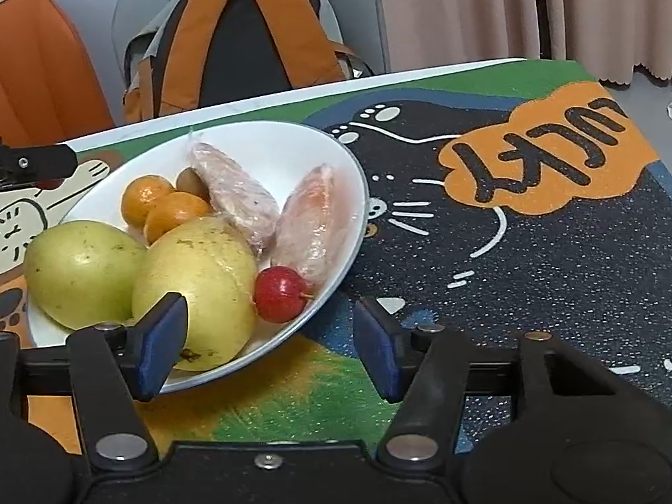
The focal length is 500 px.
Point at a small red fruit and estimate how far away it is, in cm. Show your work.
Location: (281, 291)
Endpoints: (254, 302), (306, 285)
Span in pixels = √((306 − 254)² + (302 − 285)²) = 55 px
True span ≈ 2.4 cm
Distance = focal length × true span / span in pixels = 500 × 2.4 / 55 = 21.8 cm
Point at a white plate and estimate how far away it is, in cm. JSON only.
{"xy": [278, 153], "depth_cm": 31.9}
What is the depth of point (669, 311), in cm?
17.0
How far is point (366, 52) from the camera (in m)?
0.68
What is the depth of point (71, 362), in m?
0.08
